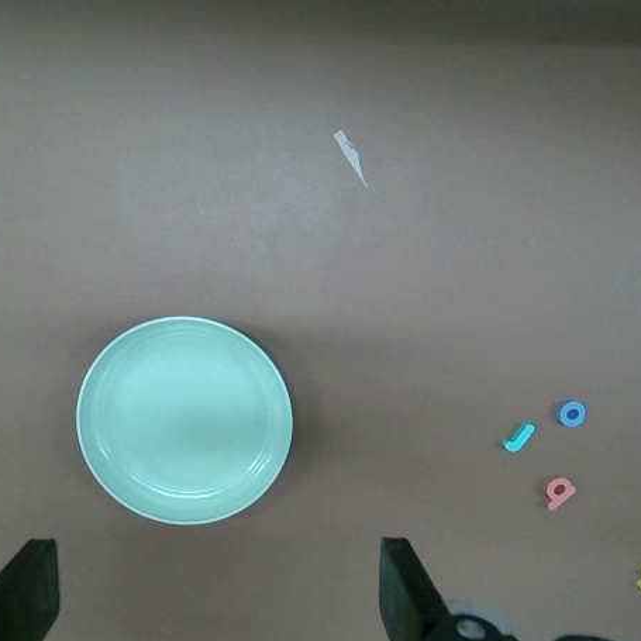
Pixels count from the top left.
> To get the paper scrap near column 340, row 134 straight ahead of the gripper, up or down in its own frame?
up
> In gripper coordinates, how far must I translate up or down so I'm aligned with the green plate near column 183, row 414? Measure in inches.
down: 1.4
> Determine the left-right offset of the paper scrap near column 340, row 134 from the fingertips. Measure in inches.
right: 3.4
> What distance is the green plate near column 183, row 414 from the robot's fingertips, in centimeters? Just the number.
35.9
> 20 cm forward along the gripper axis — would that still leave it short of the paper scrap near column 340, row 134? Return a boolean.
True
